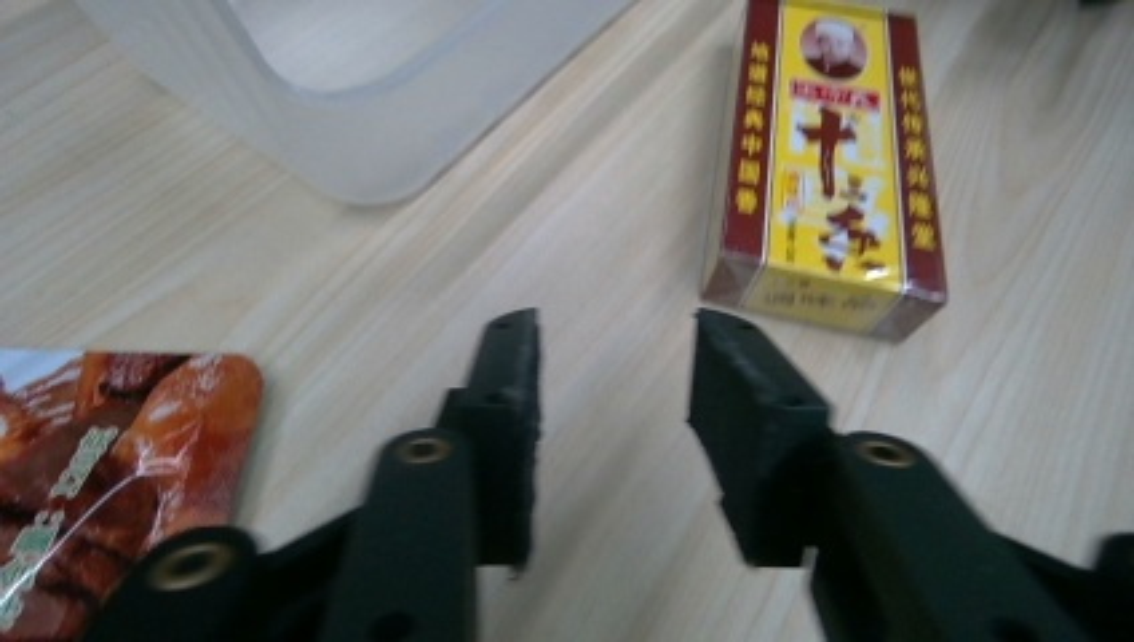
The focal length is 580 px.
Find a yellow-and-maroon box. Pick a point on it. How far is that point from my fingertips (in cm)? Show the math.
Where the fingertips would meet: pixel (616, 359), depth ≈ 11.4 cm
Yellow-and-maroon box: pixel (825, 234), depth ≈ 15.4 cm
Forward = object depth - fingertip depth = 15.4 - 11.4 = 4.0 cm
Right of the fingertips ≈ 5.9 cm
Down from the fingertips ≈ -3.1 cm
Distance = sqrt(forward^2 + right^2 + down^2) = sqrt(4.0^2 + 5.9^2 + (-3.1)^2) = 7.8 cm
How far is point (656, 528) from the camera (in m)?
0.140
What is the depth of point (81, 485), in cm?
13.1
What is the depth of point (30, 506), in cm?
12.8
